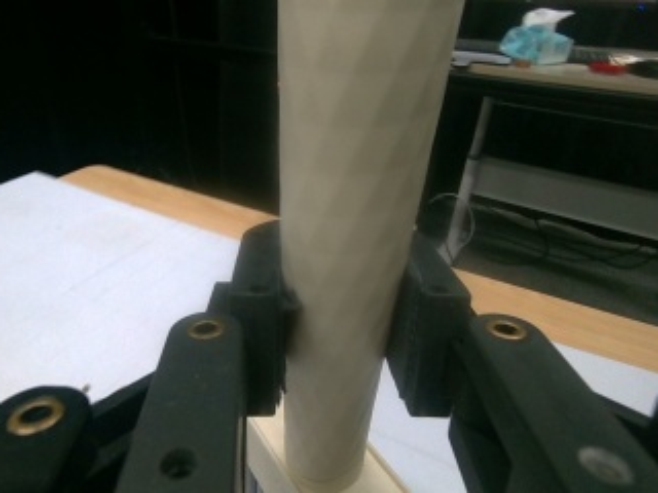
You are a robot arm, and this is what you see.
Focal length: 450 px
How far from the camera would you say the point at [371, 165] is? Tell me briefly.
Maybe 0.2 ft.

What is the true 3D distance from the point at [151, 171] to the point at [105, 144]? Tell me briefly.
approx 0.6 ft

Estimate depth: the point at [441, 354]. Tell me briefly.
0.3 ft.

